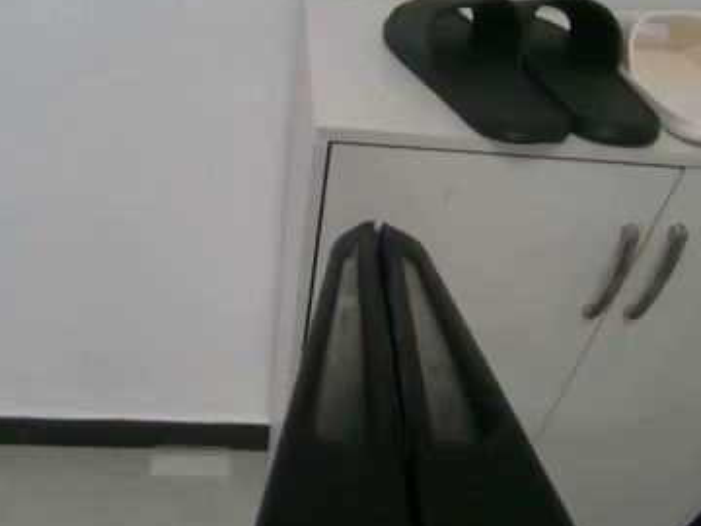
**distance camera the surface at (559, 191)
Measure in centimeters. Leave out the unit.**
45.8

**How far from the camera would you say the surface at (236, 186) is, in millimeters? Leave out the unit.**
752

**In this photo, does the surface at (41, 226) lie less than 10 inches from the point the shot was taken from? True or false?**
false

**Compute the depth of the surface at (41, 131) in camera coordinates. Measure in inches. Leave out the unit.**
27.0

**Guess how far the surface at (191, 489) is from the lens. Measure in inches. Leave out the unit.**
39.3

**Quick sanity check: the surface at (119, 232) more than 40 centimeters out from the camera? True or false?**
true

